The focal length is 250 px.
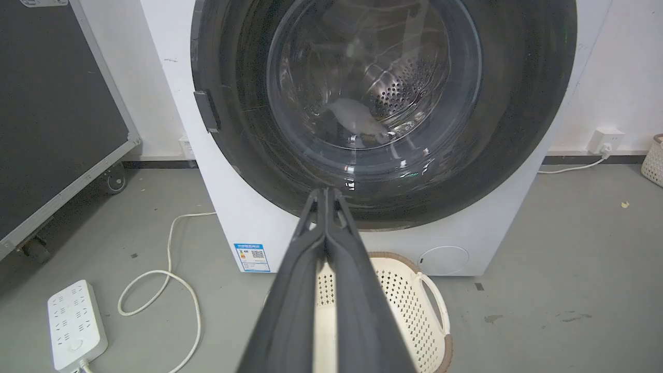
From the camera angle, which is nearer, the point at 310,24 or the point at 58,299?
the point at 310,24

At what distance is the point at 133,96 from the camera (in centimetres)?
97.9

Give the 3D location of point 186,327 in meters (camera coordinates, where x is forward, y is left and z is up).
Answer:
(0.581, 0.340, -0.345)

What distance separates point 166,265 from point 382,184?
0.684 metres

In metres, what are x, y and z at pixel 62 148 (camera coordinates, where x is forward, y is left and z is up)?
(0.768, 0.861, 0.103)

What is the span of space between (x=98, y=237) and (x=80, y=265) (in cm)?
12.0

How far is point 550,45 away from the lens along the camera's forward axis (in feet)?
0.922

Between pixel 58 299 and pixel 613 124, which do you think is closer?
pixel 58 299

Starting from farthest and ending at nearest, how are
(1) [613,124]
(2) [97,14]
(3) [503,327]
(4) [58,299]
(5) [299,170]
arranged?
1. (1) [613,124]
2. (2) [97,14]
3. (4) [58,299]
4. (3) [503,327]
5. (5) [299,170]

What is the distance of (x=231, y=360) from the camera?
0.516 metres

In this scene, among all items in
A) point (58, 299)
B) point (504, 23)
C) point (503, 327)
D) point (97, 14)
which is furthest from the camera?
point (97, 14)

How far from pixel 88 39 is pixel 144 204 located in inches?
24.27

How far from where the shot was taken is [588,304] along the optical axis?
1.855 feet

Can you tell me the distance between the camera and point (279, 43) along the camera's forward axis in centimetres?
35.6

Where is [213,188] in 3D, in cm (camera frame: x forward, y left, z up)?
(49.4, 23.1, -1.6)

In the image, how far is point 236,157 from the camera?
16.29 inches

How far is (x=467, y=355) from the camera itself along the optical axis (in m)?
0.506

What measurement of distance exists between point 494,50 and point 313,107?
268mm

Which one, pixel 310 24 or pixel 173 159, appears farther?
pixel 173 159

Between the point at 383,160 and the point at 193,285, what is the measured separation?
1.968 feet

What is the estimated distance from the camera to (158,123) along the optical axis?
3.424ft

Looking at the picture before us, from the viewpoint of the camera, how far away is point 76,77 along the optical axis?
2.627ft

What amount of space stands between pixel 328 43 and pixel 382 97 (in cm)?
12.1
